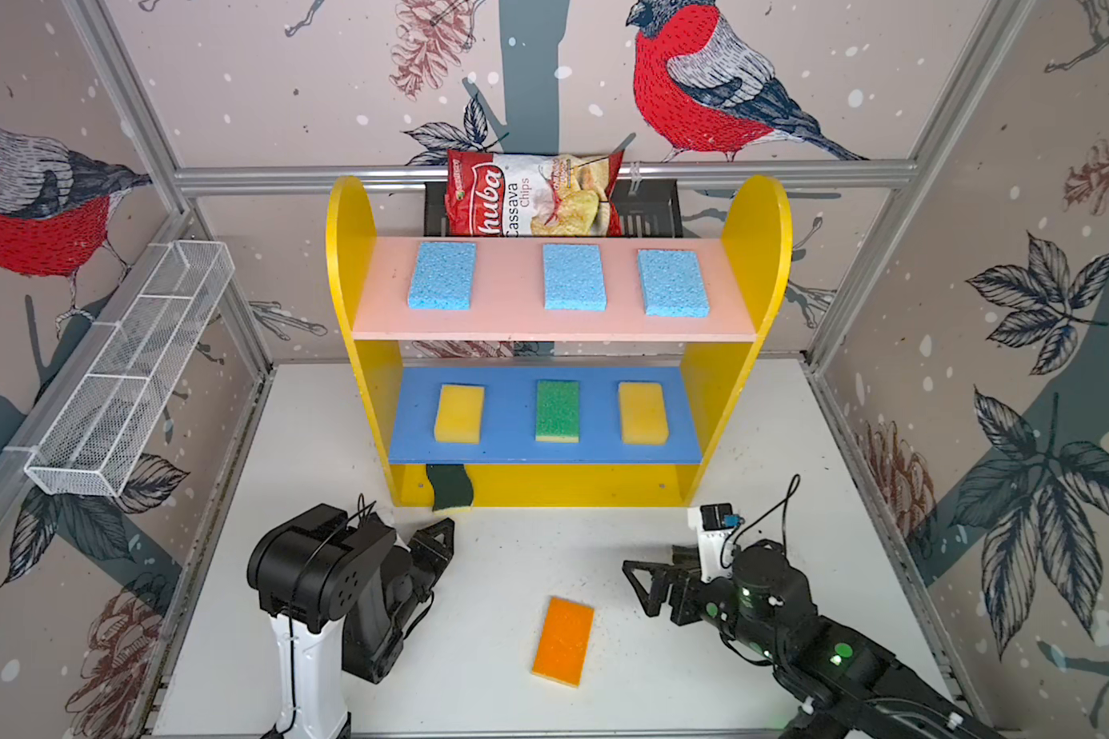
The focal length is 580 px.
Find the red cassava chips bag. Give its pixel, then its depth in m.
(488, 194), 0.886 m
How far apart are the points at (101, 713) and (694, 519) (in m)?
0.837
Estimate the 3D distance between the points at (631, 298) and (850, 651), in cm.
45.1
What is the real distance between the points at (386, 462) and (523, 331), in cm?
34.5
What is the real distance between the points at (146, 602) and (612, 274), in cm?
85.1
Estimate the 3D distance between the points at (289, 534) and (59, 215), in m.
0.546
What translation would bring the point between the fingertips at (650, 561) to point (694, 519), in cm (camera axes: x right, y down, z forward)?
3.6, -7.2, -8.0
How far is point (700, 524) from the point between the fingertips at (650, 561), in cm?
11.5
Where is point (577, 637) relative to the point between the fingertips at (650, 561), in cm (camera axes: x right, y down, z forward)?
-9.3, 12.5, 5.5
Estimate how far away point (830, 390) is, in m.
1.238
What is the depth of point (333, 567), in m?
0.531
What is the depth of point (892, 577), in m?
0.936
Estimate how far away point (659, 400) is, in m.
0.953
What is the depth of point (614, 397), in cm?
97.0
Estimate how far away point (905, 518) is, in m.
1.005
